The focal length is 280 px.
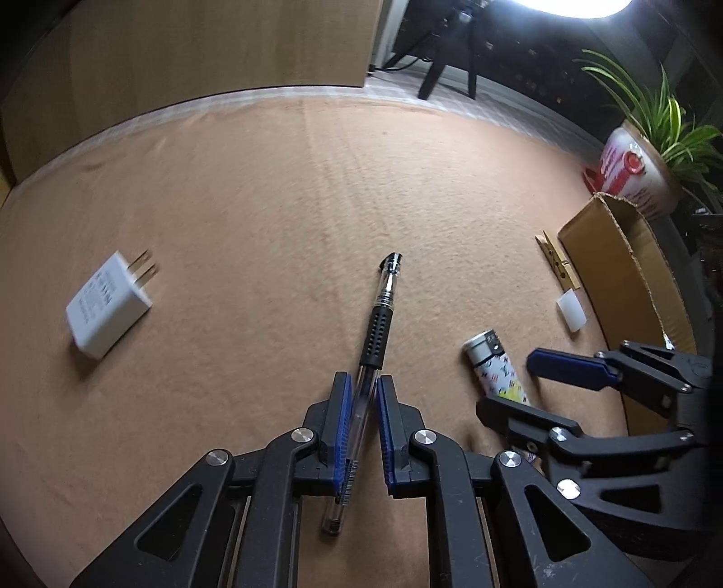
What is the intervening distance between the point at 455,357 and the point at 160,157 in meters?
0.269

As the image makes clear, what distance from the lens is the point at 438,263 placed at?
0.168 metres

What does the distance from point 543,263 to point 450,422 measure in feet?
0.515

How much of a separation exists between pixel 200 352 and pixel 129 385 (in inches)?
1.86

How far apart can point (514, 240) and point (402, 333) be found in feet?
0.432

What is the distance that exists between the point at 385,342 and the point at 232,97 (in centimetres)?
30.4

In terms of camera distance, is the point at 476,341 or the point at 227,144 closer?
the point at 476,341

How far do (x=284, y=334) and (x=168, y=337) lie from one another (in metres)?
0.063

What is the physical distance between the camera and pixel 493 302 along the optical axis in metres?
0.165

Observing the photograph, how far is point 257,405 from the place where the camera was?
115 mm

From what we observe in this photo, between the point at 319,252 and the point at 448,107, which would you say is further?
the point at 448,107

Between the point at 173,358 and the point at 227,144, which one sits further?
the point at 227,144

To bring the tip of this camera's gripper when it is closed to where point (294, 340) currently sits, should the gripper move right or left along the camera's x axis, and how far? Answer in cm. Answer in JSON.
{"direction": "left", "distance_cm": 3.3}

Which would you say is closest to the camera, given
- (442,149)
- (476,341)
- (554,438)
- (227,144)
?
(554,438)

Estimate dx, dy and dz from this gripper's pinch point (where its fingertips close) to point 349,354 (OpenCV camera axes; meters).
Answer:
(-0.007, -0.013, 0.003)

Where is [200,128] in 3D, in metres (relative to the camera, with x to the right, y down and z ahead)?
(-0.149, -0.166, 0.183)

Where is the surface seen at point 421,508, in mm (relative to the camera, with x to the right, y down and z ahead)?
(29, 98, 109)

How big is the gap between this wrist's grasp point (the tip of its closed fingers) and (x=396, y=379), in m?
0.017

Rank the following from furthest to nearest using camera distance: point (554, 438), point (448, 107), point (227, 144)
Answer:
1. point (448, 107)
2. point (227, 144)
3. point (554, 438)

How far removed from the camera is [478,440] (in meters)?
0.128

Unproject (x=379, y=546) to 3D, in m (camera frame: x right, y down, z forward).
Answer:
(0.008, 0.113, 0.097)

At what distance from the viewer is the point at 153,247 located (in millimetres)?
133

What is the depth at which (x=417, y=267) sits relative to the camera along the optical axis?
163 mm

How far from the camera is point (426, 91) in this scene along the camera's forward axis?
0.277m

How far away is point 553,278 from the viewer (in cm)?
19.1

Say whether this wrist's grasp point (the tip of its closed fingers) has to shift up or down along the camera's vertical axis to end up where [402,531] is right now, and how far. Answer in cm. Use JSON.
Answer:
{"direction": "down", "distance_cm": 7.3}

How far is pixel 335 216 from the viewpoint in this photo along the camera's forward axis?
0.166 metres
